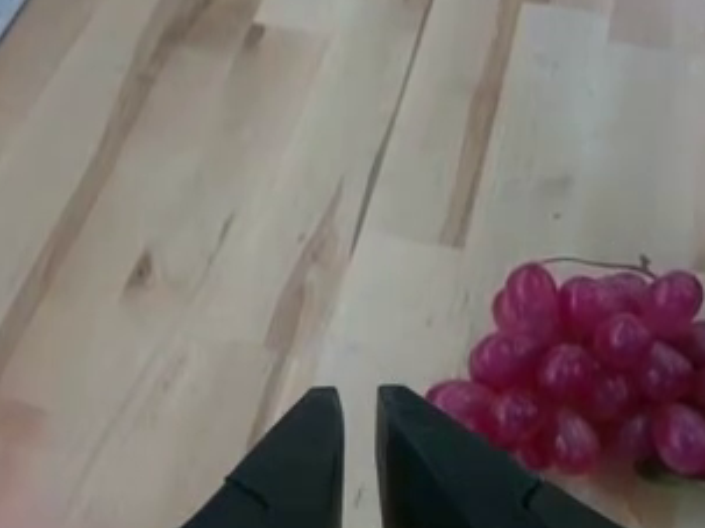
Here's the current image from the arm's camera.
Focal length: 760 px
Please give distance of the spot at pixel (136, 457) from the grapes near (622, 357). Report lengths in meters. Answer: 0.171 m.
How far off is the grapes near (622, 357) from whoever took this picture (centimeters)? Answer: 24.0 cm.
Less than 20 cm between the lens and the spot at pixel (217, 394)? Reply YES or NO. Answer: NO.
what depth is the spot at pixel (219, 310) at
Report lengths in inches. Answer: 11.9 in.
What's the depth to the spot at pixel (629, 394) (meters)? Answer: 0.243 m.
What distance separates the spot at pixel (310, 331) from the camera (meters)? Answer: 0.297 m.
